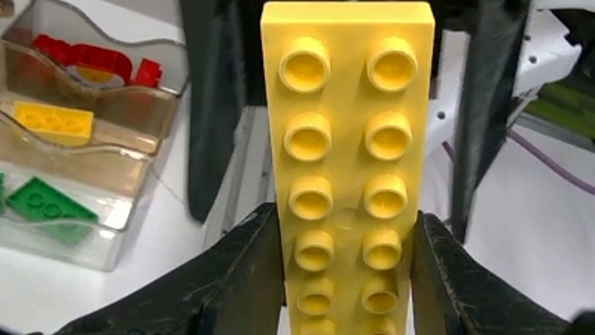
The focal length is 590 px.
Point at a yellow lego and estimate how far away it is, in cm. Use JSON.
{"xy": [345, 63], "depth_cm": 10.9}
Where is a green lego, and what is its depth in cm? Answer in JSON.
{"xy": [34, 201], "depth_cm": 47.5}
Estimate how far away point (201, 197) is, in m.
0.189
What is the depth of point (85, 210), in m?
0.488
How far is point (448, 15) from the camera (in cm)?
22.6
